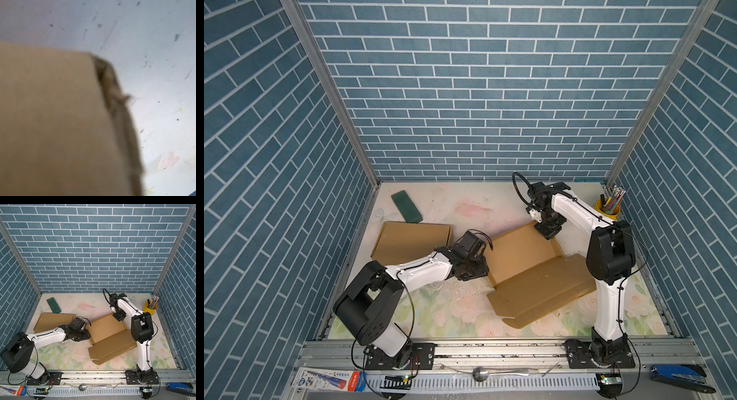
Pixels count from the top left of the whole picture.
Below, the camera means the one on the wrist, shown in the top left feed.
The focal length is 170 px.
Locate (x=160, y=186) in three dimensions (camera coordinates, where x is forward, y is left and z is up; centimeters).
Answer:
(29.7, -9.9, -13.8)

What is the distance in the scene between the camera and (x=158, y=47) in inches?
6.20

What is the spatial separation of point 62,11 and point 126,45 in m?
0.056

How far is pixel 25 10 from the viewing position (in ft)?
0.325

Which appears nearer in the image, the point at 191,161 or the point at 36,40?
the point at 36,40

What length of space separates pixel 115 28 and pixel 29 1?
62 mm

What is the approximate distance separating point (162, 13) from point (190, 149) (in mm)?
195

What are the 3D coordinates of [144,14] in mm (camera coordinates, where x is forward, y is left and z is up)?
(137, -30, 54)

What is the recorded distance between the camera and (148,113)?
0.193m

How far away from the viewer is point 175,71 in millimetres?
179

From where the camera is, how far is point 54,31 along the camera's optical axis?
0.368 ft

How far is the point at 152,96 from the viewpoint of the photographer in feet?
0.599

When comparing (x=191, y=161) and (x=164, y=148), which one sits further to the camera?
(x=191, y=161)

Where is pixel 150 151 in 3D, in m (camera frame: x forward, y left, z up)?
(0.231, -0.063, -0.065)

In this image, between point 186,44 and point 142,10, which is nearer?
point 142,10

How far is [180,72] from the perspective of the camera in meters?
0.183

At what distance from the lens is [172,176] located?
29.5cm

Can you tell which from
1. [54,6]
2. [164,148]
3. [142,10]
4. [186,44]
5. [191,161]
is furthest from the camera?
[191,161]

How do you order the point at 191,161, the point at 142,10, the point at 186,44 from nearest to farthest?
the point at 142,10 → the point at 186,44 → the point at 191,161

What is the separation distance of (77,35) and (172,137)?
0.177 meters

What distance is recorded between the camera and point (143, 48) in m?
0.151

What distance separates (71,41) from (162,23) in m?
0.072
